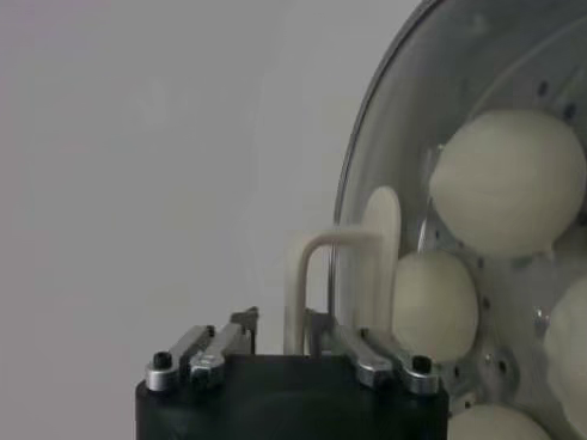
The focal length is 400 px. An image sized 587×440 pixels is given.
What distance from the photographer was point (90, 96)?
1.502 feet

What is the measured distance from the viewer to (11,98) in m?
0.444

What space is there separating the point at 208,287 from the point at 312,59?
310 millimetres

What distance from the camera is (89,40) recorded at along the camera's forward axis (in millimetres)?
456

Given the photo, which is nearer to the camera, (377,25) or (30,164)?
(30,164)

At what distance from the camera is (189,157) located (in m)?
0.476

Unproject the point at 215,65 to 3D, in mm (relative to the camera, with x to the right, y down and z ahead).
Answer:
(-95, -188, 475)

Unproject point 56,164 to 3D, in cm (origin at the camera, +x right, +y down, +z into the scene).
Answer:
(-28.6, -6.7, 45.4)

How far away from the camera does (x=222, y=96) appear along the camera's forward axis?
478 millimetres

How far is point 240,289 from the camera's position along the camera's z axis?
488 millimetres

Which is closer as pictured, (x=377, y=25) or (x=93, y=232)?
(x=93, y=232)

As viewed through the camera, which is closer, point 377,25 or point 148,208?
point 148,208

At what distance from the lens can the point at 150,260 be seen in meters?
0.472

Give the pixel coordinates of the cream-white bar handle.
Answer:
[297, 287]

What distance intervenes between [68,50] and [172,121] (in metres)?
0.148

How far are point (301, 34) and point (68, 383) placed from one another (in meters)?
0.519

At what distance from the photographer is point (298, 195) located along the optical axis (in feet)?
1.619

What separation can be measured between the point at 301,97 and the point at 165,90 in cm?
16.6
